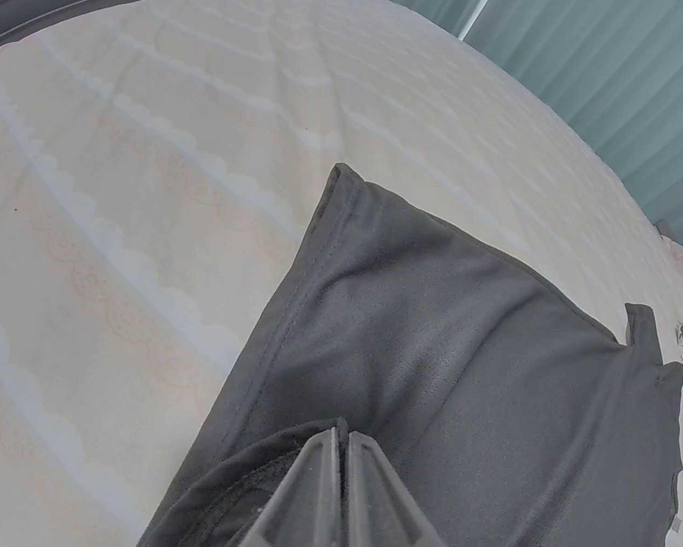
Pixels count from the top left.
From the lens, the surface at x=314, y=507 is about 0.052 metres away.
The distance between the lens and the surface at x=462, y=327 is 0.153 metres.
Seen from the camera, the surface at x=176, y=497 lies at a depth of 0.077 metres.
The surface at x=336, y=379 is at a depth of 0.118 metres.
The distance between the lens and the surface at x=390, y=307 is 0.144 metres.
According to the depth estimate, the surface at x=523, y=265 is 0.206 metres from the camera.
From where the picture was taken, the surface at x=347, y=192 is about 0.158 metres away.
